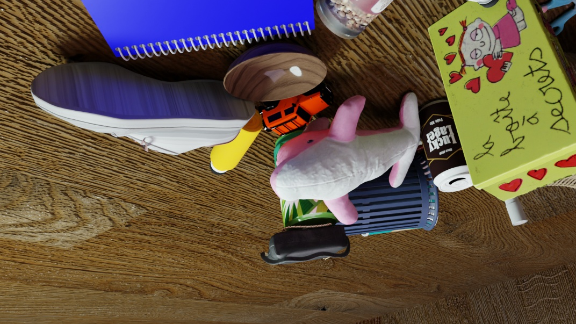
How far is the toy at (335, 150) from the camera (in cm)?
69.5
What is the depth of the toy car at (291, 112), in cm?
65.3
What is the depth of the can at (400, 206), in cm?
100.1
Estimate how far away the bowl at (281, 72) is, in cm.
57.3
